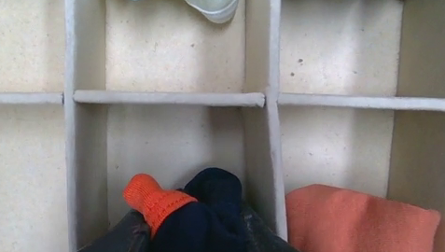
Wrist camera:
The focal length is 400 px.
What's the distance to point (34, 85) from the camera position? Spell it out.
sixteen centimetres
distance from camera to point (270, 175)? Spell it out.
thirteen centimetres
depth of point (182, 204)
Spell it out.
twelve centimetres
I want to know how far point (270, 175) is from point (34, 85). Spell it out.
ten centimetres
How far back from the lens is point (444, 145)? Spell it out.
thirteen centimetres
Depth to point (141, 242), please. Spell it out.
ten centimetres
I'm wondering how far point (145, 187) is from point (444, 145). Spell it out.
ten centimetres
Judge whether point (109, 86) lies more than 38 centimetres away from the camera. Answer yes or no.
no
